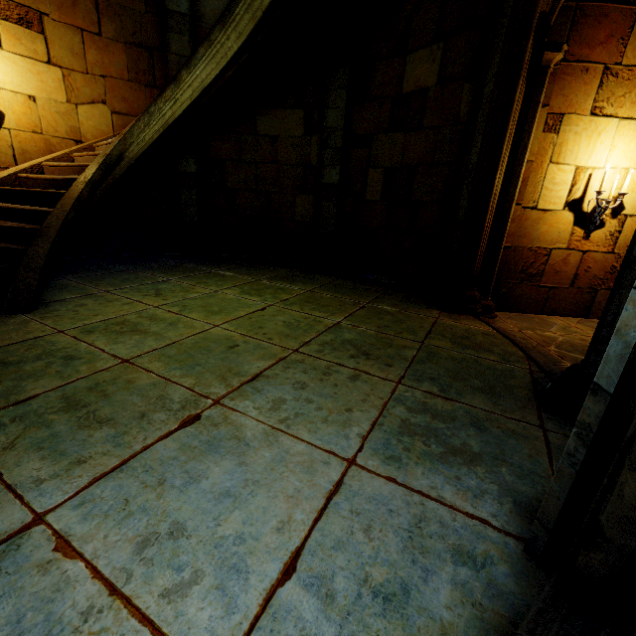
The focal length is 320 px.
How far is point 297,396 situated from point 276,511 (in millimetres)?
1036

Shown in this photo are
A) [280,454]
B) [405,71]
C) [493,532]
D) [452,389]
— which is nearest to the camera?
[493,532]

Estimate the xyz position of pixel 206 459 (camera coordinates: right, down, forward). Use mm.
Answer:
(-668, 846, 1899)

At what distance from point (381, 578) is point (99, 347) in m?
3.10

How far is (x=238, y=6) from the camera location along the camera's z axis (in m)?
4.57

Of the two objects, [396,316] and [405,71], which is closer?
[396,316]

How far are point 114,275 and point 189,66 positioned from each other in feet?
11.8

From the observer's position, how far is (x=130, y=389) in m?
2.51

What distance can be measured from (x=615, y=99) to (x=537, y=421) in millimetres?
5082

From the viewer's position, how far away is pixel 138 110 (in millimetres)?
6762

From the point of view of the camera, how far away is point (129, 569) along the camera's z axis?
1318 millimetres

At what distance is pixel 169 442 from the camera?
6.57ft

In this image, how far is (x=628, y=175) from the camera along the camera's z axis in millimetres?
4676

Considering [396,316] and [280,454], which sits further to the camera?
[396,316]

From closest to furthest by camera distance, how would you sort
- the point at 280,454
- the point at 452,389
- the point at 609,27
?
the point at 280,454 < the point at 452,389 < the point at 609,27

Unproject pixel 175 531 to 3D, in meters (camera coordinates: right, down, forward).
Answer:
(-0.67, 0.99, 1.48)

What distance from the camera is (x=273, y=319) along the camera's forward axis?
13.8ft

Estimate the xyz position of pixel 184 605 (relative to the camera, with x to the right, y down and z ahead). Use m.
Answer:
(-0.51, 1.10, 1.22)

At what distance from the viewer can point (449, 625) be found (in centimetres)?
122

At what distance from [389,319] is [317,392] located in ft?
7.36

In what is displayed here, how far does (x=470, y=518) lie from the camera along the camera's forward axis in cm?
166

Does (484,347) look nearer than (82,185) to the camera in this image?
Yes

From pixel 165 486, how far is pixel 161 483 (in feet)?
0.11
